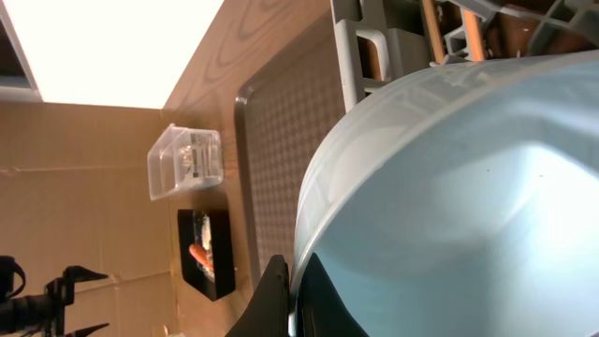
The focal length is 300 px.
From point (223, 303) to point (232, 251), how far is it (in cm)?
15.3

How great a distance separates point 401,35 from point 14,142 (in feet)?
3.86

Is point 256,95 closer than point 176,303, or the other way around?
point 256,95

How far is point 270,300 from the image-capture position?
0.07 m

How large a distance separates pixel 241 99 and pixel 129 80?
546mm

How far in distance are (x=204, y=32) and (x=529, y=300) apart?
731 mm

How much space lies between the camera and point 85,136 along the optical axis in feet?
3.31

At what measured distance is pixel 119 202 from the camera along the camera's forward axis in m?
1.04

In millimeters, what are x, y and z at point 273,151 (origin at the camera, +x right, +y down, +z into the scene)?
(-35, -24, 458)

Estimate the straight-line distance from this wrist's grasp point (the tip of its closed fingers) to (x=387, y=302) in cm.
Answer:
7.2

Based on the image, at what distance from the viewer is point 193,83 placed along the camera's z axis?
2.571ft

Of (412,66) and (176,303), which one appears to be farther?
(176,303)

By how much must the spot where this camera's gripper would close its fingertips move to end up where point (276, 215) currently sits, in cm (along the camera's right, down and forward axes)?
(-3.0, 3.8, 36.4)

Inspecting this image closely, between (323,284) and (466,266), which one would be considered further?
(466,266)

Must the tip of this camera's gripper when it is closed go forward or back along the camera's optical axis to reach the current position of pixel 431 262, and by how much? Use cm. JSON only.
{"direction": "forward", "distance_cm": 5.5}

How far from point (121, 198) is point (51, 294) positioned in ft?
1.74

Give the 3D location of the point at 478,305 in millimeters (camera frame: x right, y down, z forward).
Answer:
(87, 67, 144)

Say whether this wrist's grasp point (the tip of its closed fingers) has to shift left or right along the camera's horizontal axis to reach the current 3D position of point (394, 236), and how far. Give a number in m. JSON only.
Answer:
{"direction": "right", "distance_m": 0.046}

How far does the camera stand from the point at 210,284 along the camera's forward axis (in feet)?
2.35

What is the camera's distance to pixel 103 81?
86.1 centimetres

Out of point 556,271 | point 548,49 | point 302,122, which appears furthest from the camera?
point 302,122

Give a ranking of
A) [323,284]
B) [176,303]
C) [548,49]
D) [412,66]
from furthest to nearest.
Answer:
1. [176,303]
2. [412,66]
3. [548,49]
4. [323,284]

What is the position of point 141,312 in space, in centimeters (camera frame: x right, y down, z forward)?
(-53.0, 49.6, 103.0)

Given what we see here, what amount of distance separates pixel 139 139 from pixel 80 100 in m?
0.21

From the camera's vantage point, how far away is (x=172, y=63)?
31.61 inches

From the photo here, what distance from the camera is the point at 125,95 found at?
38.34 inches

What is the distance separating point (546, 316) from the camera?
13.1 centimetres
